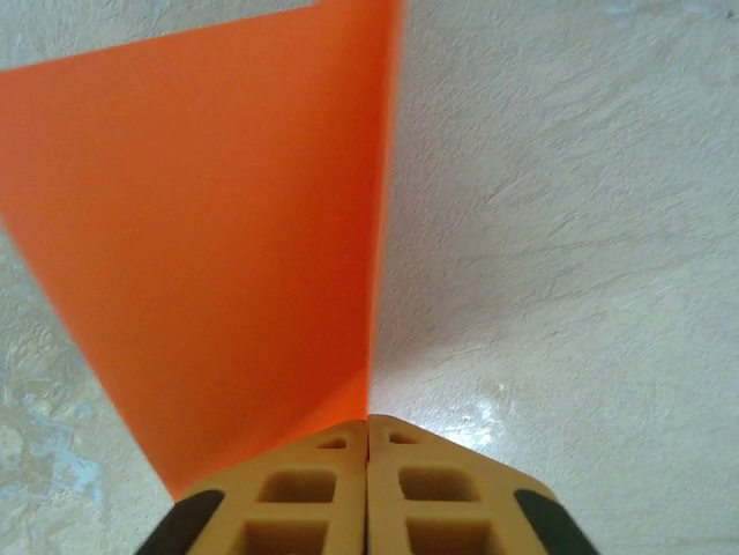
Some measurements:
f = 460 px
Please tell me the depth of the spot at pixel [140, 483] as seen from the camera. 12 centimetres
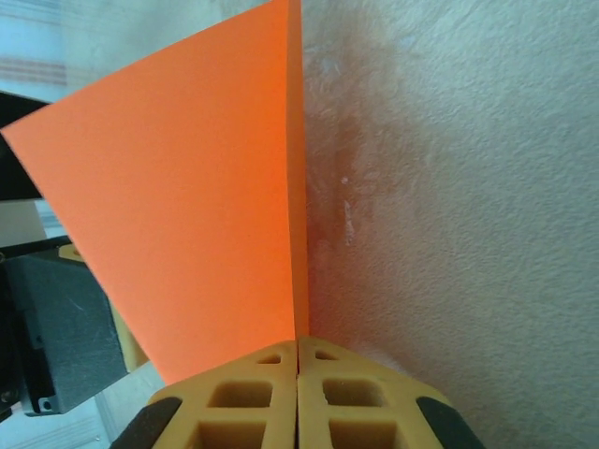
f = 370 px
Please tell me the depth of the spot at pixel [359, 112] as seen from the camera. 10 centimetres
